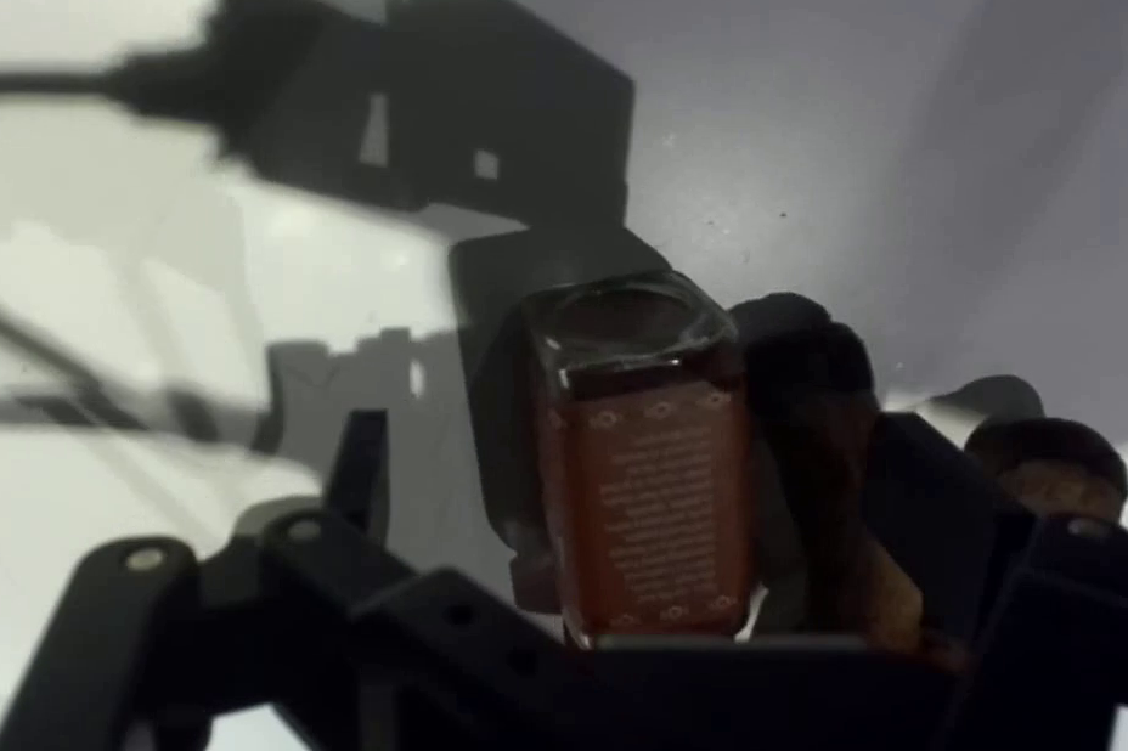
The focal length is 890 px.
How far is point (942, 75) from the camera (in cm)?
21.0
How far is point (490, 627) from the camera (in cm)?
9.0
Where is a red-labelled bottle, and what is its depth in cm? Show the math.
Position in the image: (646, 508)
Opposite edges: (538, 476), (750, 444)
Size in pixels = sqrt((750 - 538)^2 + (476 - 444)^2) = 214 px
Physical size ≈ 4.7 cm
Depth = focal length * physical size / size in pixels = 890 * 4.7 / 214 = 19.5 cm
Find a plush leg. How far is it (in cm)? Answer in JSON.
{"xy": [825, 430], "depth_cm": 20.4}
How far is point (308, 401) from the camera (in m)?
0.23
